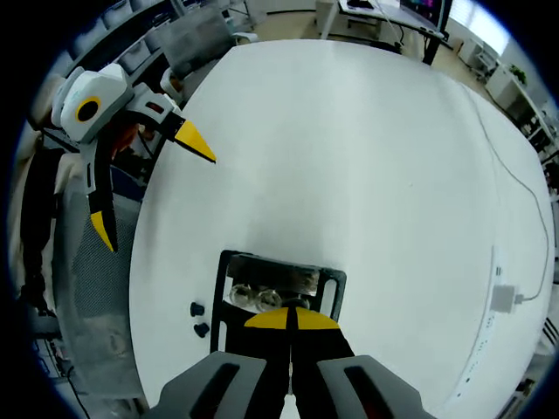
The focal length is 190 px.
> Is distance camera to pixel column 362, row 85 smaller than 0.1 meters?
No.
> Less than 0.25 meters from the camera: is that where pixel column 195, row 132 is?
Yes.
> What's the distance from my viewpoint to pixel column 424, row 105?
0.210 meters.
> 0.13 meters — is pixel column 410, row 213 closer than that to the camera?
No.
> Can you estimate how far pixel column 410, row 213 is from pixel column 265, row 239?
0.166 meters.
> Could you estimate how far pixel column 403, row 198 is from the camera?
0.185 meters.
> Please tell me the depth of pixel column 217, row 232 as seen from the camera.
0.203 meters.
